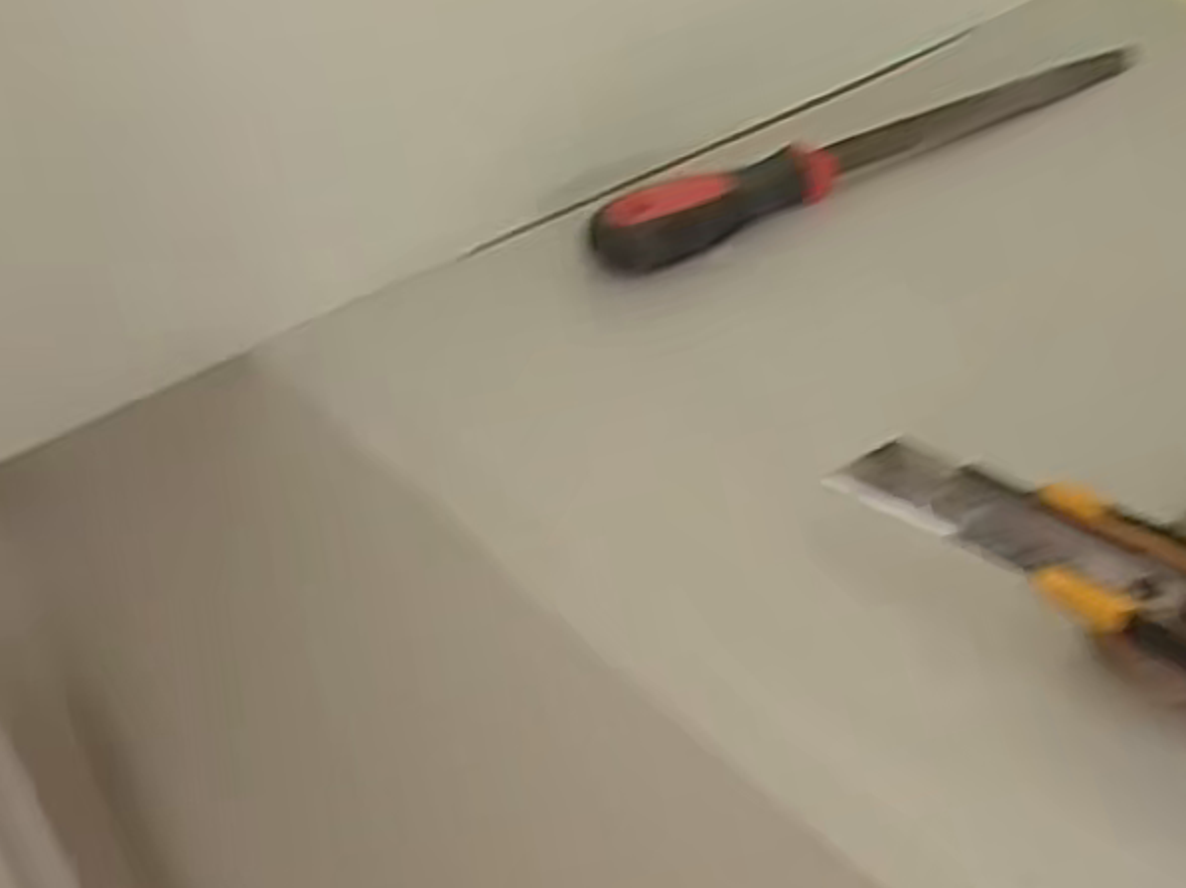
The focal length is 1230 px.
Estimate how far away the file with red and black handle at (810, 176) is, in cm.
48.5
